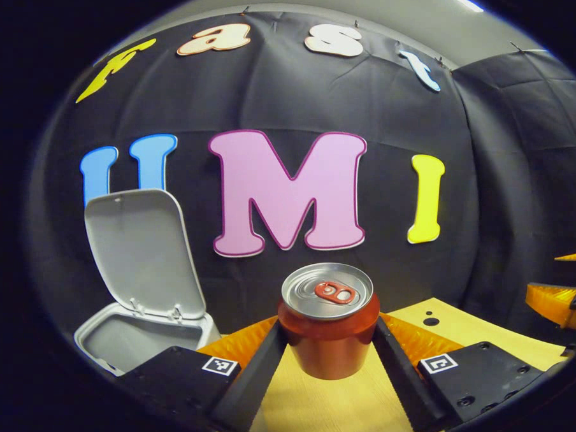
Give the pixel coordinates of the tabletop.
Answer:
(329,407)

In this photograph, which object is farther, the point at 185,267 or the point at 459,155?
the point at 459,155

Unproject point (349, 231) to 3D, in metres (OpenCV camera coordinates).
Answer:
(0.144, 0.042, 0.461)

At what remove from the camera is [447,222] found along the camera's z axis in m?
0.499

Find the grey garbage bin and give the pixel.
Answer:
(131, 337)

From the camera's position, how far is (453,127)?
0.451 metres

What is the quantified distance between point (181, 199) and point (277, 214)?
0.217 meters

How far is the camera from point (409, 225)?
1.575ft

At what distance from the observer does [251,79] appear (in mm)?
380

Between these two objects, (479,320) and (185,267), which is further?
(479,320)

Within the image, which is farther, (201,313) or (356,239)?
(356,239)

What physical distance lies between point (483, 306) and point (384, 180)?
2.475 feet

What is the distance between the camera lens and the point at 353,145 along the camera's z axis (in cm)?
42.6

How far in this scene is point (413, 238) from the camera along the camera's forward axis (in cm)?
48.9

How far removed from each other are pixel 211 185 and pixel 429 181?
1.844ft

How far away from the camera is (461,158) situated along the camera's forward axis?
1.537ft

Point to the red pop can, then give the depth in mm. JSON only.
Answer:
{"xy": [329, 324], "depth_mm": 89}

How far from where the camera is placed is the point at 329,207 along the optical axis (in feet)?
1.459

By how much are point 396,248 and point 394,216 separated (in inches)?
4.06

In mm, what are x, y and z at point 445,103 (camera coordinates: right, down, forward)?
(511, -462, 440)
